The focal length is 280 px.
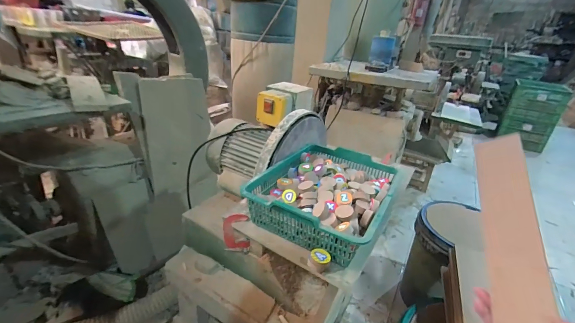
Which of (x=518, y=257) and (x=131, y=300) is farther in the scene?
(x=131, y=300)

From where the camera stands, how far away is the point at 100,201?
102.6 centimetres

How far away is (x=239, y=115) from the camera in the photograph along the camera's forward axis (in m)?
2.211

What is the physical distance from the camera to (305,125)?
0.654 meters

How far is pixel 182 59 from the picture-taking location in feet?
4.011

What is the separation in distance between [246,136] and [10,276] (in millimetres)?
1015

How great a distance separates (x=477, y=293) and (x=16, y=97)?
115.3 centimetres

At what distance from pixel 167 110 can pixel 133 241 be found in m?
0.544

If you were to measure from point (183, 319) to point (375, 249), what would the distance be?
2.968 feet

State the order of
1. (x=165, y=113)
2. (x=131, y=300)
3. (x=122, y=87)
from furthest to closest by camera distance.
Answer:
1. (x=165, y=113)
2. (x=122, y=87)
3. (x=131, y=300)

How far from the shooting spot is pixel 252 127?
77.4 cm

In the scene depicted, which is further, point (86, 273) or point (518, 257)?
point (86, 273)

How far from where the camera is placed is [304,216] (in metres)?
0.419

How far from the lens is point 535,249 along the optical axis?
14.52 inches

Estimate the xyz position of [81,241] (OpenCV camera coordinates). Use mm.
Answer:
(-801, 311, 1074)

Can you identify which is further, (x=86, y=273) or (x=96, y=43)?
(x=96, y=43)

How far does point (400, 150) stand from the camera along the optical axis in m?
1.329

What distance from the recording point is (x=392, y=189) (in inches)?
20.46

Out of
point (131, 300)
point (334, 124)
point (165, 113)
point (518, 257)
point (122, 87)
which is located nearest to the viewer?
point (518, 257)

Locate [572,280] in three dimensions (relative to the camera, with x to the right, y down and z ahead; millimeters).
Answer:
(1302, 546, 1266)

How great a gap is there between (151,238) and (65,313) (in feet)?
1.107

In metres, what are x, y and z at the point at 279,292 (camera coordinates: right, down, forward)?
(-0.019, 0.308, 0.651)

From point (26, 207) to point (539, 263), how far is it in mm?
1342
